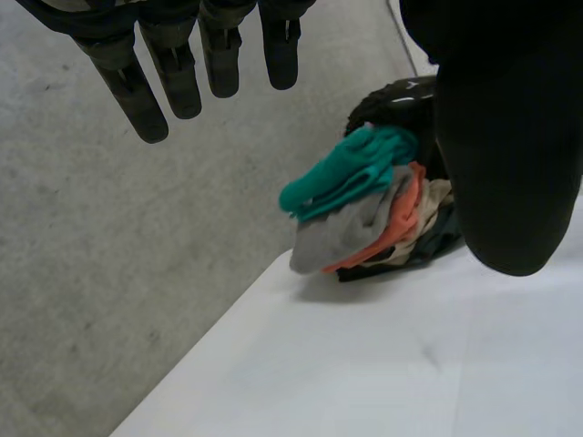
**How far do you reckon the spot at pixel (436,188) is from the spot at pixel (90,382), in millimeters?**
676

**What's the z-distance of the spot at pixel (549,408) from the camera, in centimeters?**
29.0

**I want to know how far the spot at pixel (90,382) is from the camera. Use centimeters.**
59.0

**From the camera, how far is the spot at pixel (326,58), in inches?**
59.5

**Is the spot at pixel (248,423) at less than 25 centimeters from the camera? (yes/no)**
No

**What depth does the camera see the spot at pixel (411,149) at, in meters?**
0.571

